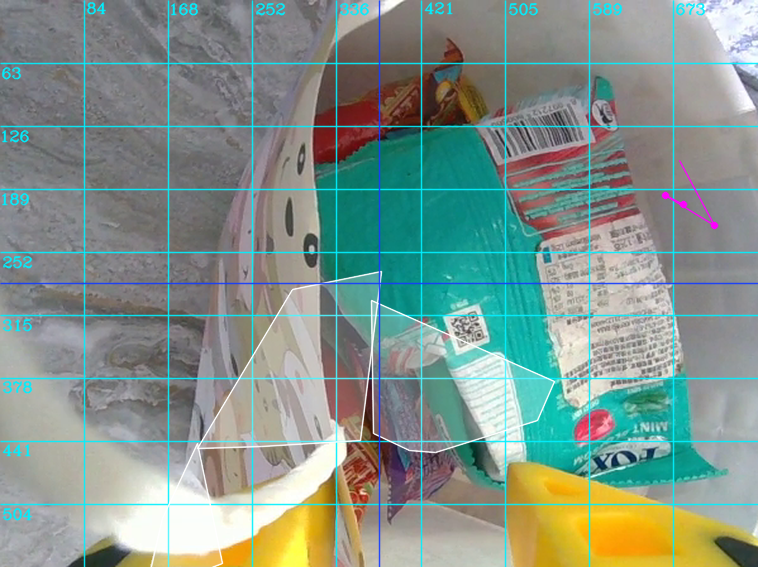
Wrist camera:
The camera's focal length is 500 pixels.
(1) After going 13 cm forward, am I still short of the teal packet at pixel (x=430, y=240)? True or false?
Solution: false
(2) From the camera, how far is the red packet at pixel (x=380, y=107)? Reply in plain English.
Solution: Its depth is about 18.0 cm.
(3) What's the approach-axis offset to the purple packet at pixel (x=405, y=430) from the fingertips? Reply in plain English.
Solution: 8.3 cm or so.
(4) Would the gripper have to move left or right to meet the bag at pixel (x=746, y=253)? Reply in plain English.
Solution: Right!
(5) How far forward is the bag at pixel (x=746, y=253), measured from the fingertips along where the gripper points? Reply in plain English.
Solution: 10.3 cm or so.
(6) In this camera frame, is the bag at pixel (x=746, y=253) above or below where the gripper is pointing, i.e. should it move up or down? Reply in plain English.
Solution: Up, toward the bag at pixel (x=746, y=253).
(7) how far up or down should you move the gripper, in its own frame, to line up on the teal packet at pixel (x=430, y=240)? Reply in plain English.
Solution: That's 2.5 cm up, gripper frame.
